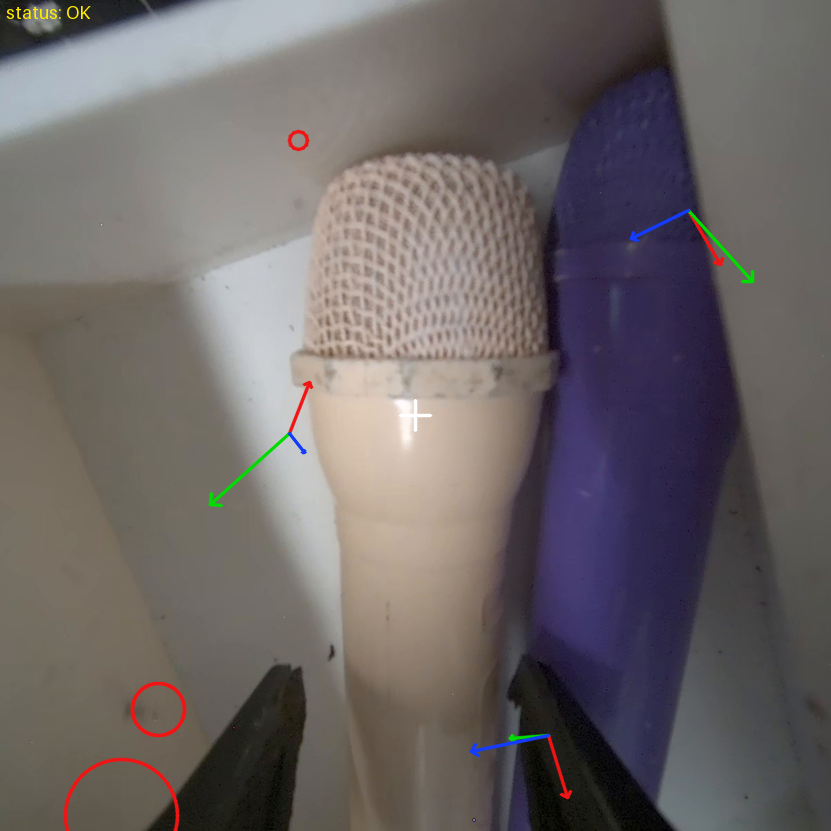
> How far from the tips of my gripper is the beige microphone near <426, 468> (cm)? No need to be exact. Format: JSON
{"estimate_cm": 5}
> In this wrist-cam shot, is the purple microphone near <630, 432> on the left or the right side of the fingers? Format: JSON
{"estimate": "right"}
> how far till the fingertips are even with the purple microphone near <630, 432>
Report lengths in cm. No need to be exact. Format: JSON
{"estimate_cm": 1}
